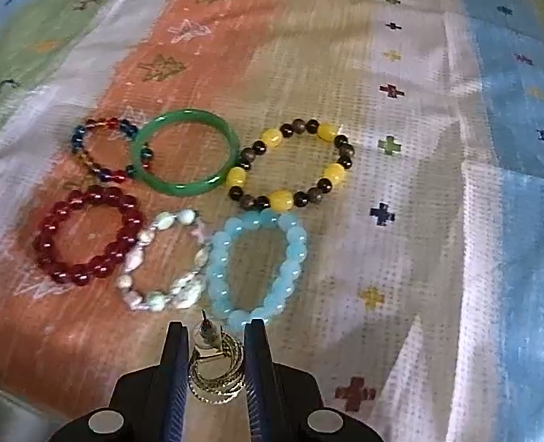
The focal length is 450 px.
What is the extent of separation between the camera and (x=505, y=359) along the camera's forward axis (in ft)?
0.719

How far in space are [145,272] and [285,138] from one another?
0.435ft

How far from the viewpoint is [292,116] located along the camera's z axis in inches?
12.57

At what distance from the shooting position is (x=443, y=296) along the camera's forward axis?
0.784 ft

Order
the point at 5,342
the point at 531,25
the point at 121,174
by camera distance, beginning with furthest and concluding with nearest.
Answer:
the point at 531,25, the point at 121,174, the point at 5,342

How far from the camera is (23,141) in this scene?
307 millimetres

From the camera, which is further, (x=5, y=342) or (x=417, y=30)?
(x=417, y=30)

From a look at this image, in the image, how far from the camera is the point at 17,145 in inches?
11.99

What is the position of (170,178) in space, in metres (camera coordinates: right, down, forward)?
(-0.067, -0.028, 0.292)

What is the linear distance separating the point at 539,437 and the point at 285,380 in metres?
0.195

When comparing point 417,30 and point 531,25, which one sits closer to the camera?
point 417,30

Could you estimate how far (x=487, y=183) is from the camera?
11.10 inches

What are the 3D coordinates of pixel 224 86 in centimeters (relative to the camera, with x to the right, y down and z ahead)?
(-3.6, -10.7, 34.2)

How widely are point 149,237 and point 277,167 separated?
9.5cm

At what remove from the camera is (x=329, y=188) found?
27.9 centimetres

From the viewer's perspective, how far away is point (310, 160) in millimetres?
297

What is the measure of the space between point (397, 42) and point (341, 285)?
10.05 inches

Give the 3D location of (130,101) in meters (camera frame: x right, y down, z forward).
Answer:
(-0.111, -0.097, 0.337)

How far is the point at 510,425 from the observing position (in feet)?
0.643

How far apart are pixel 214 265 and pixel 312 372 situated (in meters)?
0.082

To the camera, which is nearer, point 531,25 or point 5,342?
point 5,342

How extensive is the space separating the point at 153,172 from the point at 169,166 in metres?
0.012

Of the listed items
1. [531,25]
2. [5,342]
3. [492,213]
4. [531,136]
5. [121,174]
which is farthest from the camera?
[531,25]
